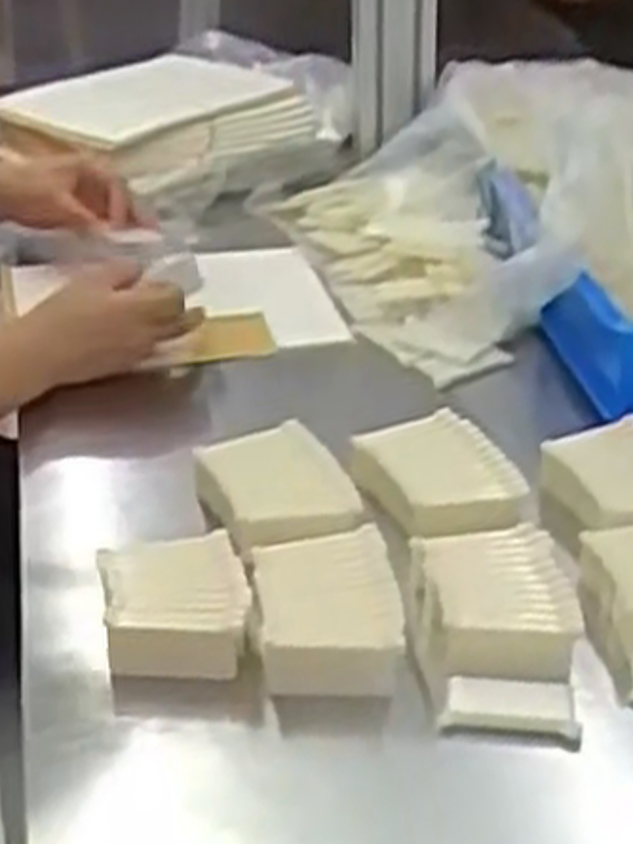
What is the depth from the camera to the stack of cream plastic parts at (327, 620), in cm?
84.3
